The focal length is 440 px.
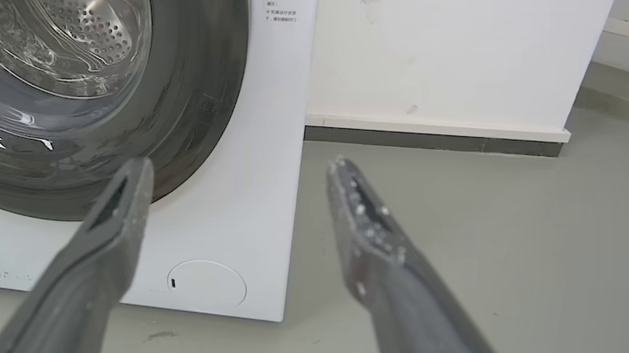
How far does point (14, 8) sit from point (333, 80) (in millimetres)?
765

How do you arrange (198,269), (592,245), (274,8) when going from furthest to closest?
(592,245) → (198,269) → (274,8)

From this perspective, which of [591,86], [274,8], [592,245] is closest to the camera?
[274,8]

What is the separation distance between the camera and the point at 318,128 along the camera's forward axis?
3.812ft

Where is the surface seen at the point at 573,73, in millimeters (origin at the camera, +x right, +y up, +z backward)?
(594, 241, -1116)

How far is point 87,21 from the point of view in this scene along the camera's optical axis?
1.483 ft

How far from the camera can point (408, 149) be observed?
1.21 m

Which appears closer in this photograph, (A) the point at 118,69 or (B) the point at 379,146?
(A) the point at 118,69

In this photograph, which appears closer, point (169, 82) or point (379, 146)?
point (169, 82)

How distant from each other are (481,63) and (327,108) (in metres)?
0.37

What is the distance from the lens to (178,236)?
1.862 feet

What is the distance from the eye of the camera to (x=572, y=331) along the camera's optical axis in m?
0.78

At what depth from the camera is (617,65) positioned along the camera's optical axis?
1.66 m

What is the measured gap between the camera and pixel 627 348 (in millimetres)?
761

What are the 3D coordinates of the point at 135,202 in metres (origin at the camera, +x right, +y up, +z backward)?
(-0.039, -0.006, -0.092)

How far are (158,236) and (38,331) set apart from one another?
1.747 ft

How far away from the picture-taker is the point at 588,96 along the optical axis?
1.54 meters

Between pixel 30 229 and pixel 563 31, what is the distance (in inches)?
44.82

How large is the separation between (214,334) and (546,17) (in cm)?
95.4

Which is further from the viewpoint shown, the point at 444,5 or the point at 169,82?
the point at 444,5

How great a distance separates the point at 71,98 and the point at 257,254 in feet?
1.02

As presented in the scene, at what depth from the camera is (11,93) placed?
1.545ft

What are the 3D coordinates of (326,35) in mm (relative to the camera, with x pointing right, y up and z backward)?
(25, 331, -1028)
